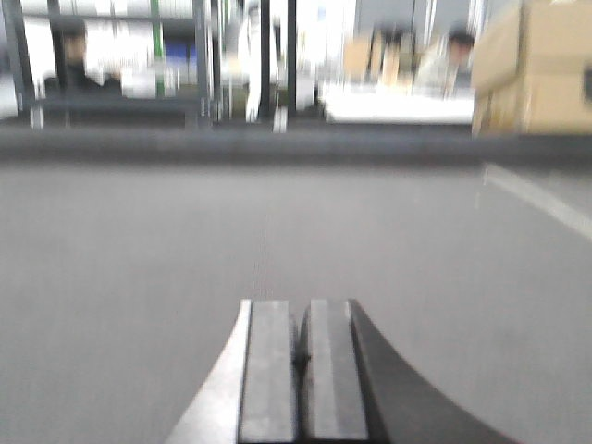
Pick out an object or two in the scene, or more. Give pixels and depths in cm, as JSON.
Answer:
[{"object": "cardboard box", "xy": [541, 66], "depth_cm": 86.2}]

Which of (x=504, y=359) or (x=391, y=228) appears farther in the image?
(x=391, y=228)

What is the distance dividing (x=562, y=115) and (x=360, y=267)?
60.4cm

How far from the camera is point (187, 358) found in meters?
0.388

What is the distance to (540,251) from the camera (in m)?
0.573

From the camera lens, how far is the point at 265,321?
0.104 m

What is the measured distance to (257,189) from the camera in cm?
80.7

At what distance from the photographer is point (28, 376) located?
35.5cm

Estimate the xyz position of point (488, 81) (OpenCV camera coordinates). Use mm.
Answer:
(416, -270, 991)

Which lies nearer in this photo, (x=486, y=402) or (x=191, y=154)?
(x=486, y=402)

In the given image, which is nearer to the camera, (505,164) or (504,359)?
(504,359)

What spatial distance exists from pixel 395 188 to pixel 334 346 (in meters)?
0.770

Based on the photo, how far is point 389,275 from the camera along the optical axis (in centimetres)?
52.2

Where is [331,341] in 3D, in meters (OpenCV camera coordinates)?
(0.008, 0.029, 0.099)

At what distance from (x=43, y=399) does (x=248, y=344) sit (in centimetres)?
31.4

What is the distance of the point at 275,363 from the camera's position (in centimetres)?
9.1

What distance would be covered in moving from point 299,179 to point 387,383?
0.786 m

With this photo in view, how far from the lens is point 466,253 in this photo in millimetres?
573
